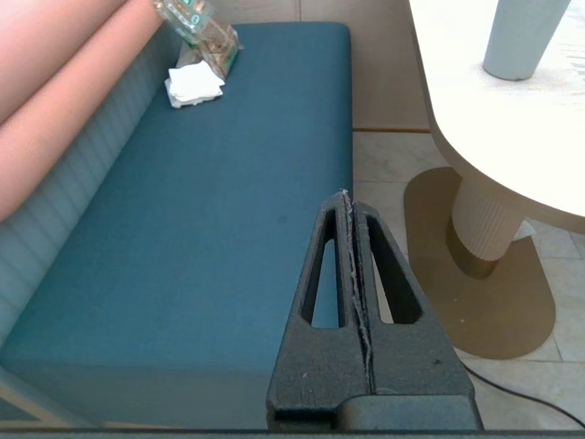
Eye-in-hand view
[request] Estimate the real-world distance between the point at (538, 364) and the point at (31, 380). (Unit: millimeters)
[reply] ~1090 mm.
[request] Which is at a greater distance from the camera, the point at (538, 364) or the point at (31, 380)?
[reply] The point at (538, 364).
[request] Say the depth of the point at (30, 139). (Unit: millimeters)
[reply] ~609 mm.
